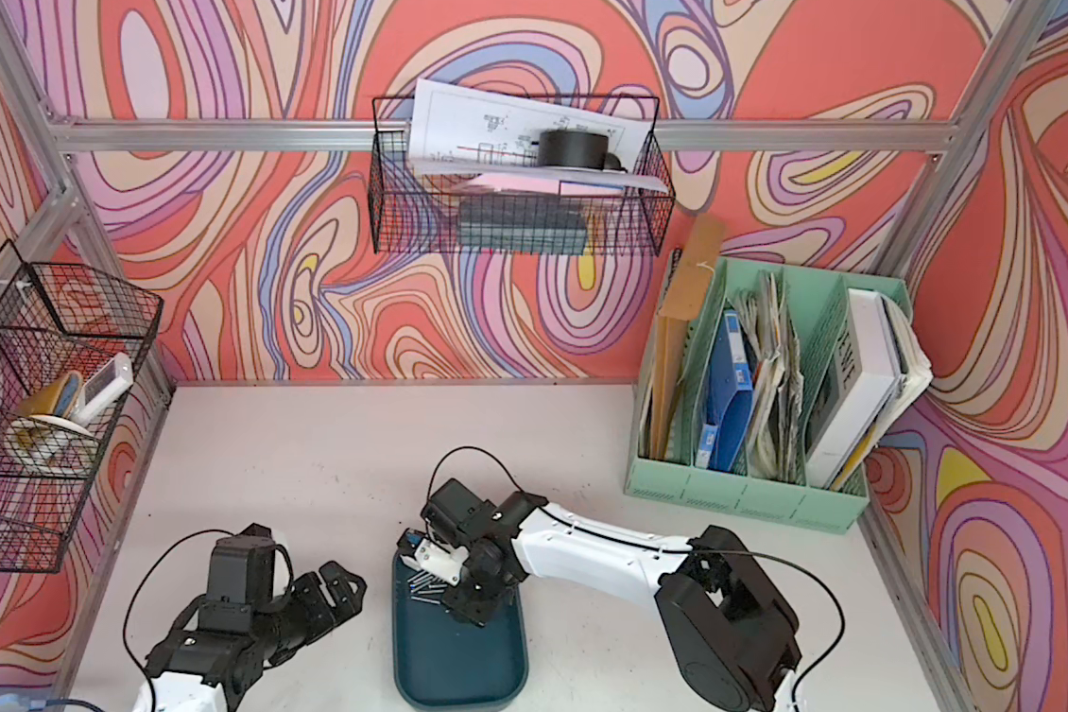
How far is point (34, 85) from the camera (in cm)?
85.4
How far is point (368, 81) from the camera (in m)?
0.886
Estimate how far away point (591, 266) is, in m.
1.100
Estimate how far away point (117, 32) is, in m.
0.833
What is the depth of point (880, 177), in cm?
98.1
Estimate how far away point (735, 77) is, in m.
0.886
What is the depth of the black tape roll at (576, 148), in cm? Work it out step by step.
Real size ≈ 9.6 cm
Opposite edges: (536, 144), (616, 152)
Apparent size = sqrt((616 - 536)^2 + (152 - 144)^2) = 80 px
Focal length ≈ 690 px
Distance from the camera = focal length * real size / apparent size = 690 * 9.6 / 80 = 82.8 cm
